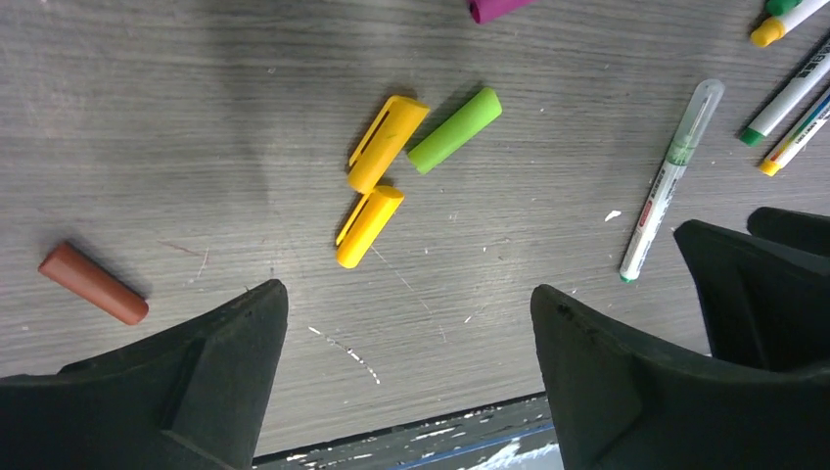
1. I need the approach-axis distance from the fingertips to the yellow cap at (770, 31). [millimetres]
That'd be 110 millimetres.
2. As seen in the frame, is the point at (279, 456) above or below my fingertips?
The point at (279, 456) appears below the fingertips in the frame.
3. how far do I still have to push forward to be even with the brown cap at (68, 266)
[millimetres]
About 6 millimetres, forward only.
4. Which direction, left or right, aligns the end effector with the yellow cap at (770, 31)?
My answer: right.
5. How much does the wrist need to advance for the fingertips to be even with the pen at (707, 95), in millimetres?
That'd be 102 millimetres.
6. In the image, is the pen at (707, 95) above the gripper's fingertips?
Yes.
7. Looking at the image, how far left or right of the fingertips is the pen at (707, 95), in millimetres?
Best guess: 145 millimetres to the right.
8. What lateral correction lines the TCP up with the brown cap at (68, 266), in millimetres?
Looks like 121 millimetres to the left.
